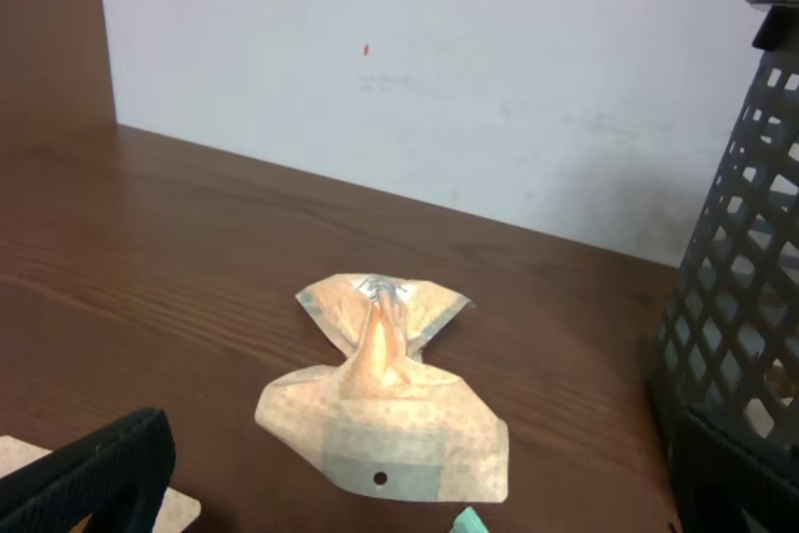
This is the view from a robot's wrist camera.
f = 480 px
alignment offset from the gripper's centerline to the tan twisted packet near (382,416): Left by 9 millimeters and down by 116 millimeters.
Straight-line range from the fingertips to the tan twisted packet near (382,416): 174 millimeters.
